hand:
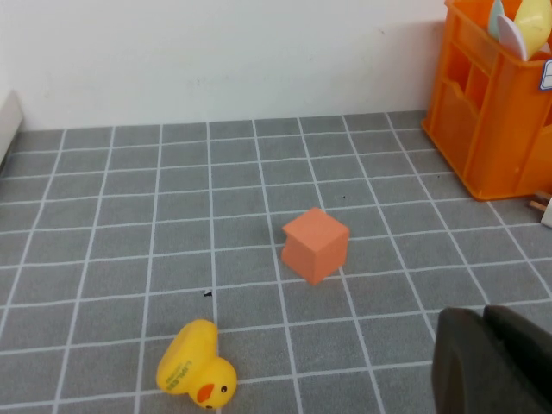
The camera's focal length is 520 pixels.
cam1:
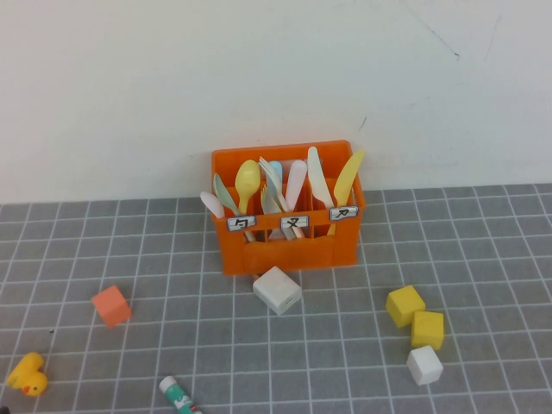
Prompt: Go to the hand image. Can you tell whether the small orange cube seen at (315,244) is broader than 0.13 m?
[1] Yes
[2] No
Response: 2

